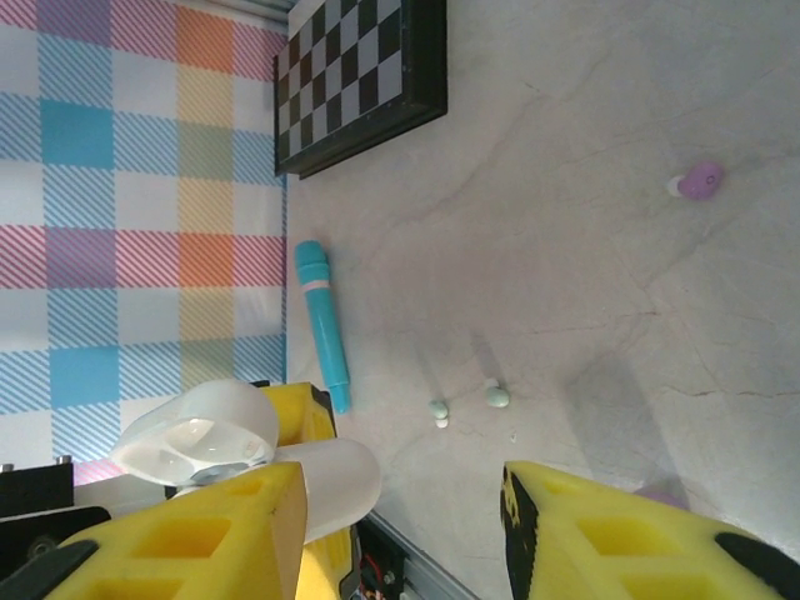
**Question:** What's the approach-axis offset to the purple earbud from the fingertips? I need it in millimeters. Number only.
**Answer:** 203

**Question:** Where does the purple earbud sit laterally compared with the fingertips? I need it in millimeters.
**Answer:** 167 to the right

